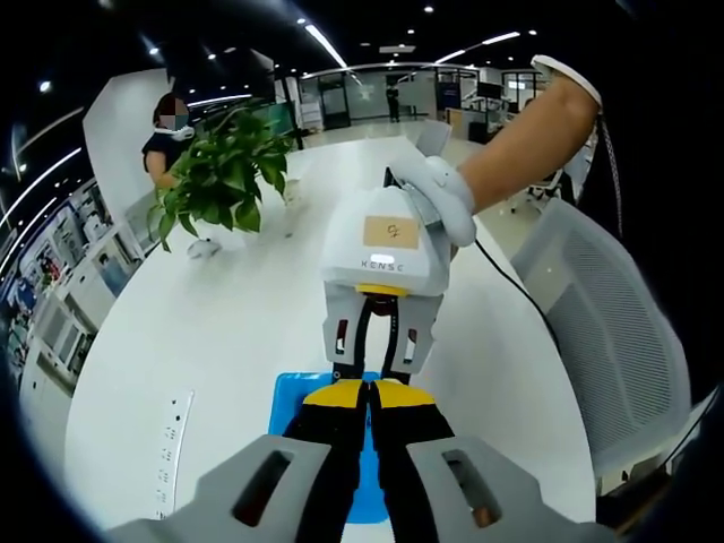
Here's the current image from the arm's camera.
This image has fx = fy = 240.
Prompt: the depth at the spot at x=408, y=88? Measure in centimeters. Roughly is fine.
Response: The depth is 486 centimeters.

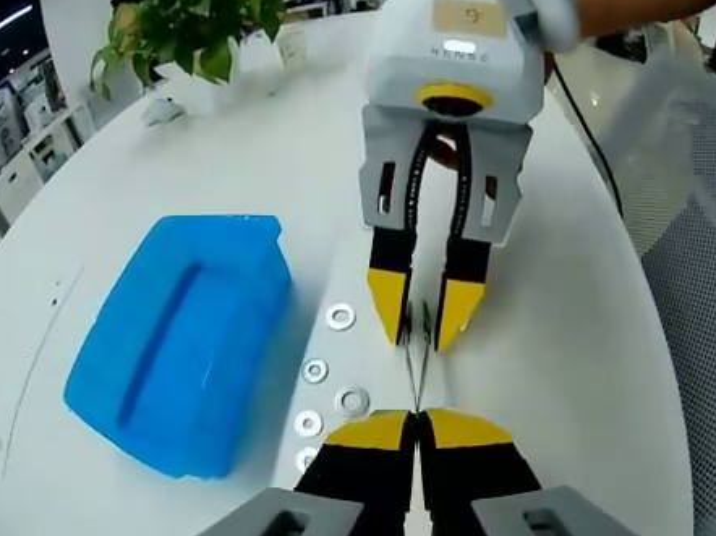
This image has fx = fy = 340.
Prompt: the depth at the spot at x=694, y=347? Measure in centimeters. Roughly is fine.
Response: The depth is 16 centimeters.

